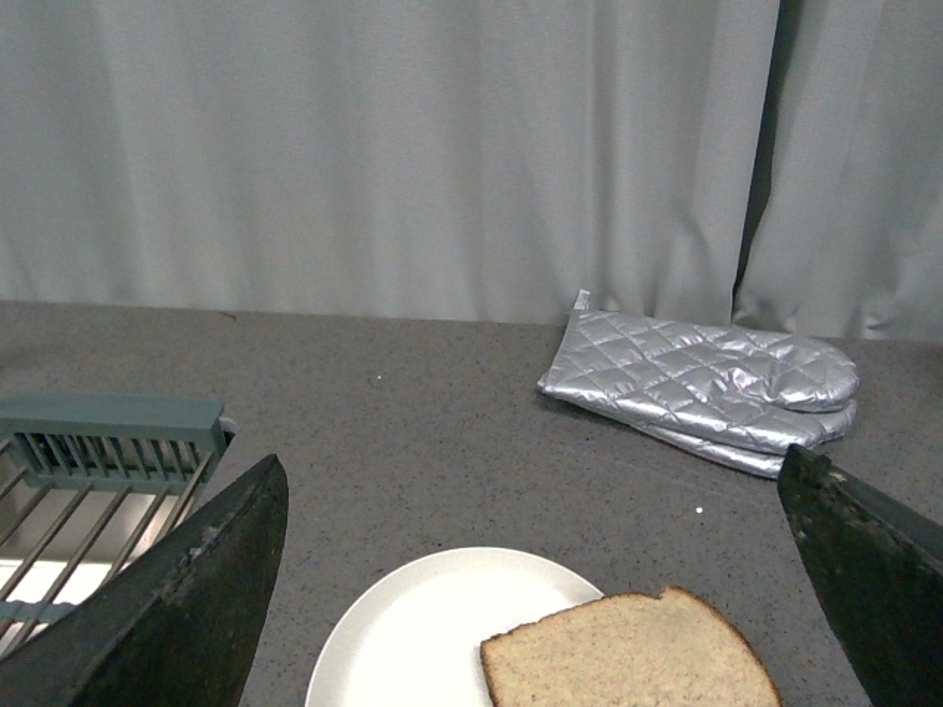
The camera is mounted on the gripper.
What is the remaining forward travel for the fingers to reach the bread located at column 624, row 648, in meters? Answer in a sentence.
To be level with the bread located at column 624, row 648, the gripper must still advance 0.119 m.
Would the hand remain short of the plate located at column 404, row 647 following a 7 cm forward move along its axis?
yes
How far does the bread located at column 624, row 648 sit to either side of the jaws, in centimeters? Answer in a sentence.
Compared with the fingertips, the bread located at column 624, row 648 sits off to the side by 7.3 cm right.
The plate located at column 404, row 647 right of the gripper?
no
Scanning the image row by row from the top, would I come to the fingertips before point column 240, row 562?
Yes.
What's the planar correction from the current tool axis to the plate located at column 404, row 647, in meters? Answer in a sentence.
To line the gripper up with the plate located at column 404, row 647 in its own frame, it should move 0.049 m left and 0.251 m down.
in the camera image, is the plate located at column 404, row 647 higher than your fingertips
No.
